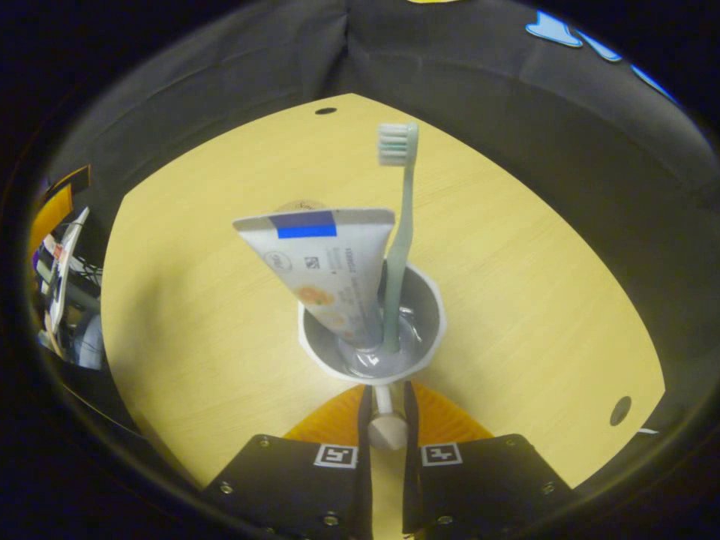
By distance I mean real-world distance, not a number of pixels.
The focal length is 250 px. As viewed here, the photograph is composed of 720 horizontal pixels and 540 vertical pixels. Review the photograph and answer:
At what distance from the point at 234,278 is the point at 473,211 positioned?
0.301m

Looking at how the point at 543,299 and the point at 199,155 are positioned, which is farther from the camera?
the point at 199,155

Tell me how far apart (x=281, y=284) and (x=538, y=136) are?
0.511m

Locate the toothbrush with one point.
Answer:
[397, 240]

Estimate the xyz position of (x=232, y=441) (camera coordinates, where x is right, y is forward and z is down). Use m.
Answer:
(-0.124, 0.149, 0.172)

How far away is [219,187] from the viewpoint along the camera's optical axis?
14.06 inches

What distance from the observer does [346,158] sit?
0.363m

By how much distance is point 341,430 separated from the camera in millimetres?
81

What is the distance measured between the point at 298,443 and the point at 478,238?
27.9 centimetres

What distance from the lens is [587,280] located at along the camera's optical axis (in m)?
0.216

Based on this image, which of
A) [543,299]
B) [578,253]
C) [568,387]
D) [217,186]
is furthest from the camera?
[217,186]

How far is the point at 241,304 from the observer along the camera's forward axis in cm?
23.1

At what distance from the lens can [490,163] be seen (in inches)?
14.02

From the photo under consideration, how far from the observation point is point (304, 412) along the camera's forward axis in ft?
0.544

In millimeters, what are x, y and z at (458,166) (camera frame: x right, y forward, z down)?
(152, 343, -192)

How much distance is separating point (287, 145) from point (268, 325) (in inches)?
15.25

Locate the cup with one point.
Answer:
(327, 358)

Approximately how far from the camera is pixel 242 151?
42.4cm

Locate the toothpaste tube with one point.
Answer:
[324, 262]

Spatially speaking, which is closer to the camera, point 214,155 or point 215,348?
point 215,348
